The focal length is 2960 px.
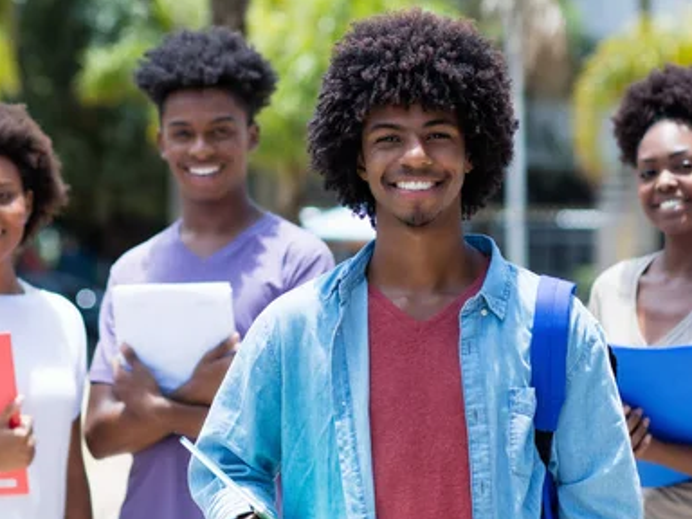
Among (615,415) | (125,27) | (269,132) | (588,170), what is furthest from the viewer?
(125,27)

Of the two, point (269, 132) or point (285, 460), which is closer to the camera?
point (285, 460)

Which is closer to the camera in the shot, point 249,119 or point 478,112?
point 478,112

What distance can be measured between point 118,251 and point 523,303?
50272 mm

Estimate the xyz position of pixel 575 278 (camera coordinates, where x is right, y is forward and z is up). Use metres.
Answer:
(3.80, 49.05, -0.31)

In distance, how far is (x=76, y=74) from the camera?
49511mm

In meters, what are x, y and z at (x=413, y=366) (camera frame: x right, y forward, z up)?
(0.12, 5.37, -0.19)

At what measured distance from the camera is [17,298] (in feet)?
26.0

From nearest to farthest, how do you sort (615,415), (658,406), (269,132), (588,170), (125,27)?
1. (615,415)
2. (658,406)
3. (269,132)
4. (588,170)
5. (125,27)

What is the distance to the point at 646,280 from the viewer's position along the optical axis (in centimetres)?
805

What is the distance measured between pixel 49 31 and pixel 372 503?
45.1m

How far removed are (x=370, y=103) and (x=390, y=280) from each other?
1.18ft

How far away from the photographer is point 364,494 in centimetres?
527

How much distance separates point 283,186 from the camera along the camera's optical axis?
34215 millimetres

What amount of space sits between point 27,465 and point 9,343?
13.5 inches

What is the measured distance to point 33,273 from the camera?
43702mm

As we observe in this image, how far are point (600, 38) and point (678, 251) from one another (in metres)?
56.5

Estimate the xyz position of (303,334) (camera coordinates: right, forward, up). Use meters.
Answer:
(-0.08, 5.55, -0.14)

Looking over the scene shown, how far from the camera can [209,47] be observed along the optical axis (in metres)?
8.23

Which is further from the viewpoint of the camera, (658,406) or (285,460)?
(658,406)

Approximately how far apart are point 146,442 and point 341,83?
203 centimetres

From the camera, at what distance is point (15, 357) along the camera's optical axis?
773 cm

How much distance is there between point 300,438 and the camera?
18.0 feet
